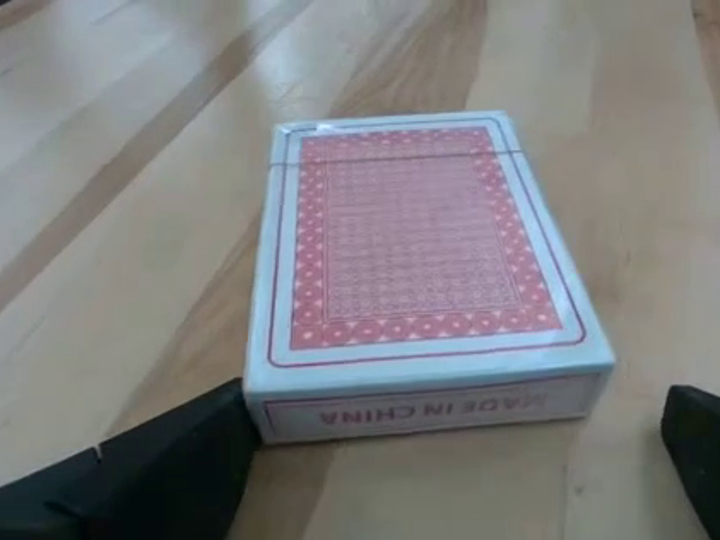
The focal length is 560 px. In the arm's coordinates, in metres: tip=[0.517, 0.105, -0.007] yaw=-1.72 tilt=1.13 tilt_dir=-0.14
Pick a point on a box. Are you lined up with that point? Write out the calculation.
Box: pixel (421, 272)
Where the gripper would land if lowered vertically: (467, 403)
Offset right in the picture ≈ -0.009 m
Offset up in the picture ≈ 0.020 m
Picture right, in the arm's axes = (cos(yaw), sin(yaw)) = (cos(-1.72), sin(-1.72)) = (-0.149, -0.989)
Picture up, in the arm's axes = (-sin(yaw), cos(yaw)) = (0.989, -0.149)
Move = offset right × picture right + offset up × picture up = -0.009 × (-0.149, -0.989) + 0.020 × (0.989, -0.149) = (0.021, 0.006) m
Target = tip + move = (0.517, 0.105) + (0.021, 0.006) = (0.538, 0.111) m
Length of the move = √(0.021² + 0.006²) = 0.022 m
Lined up (within 0.02 m)? 0.022 ≥ 0.02, so no
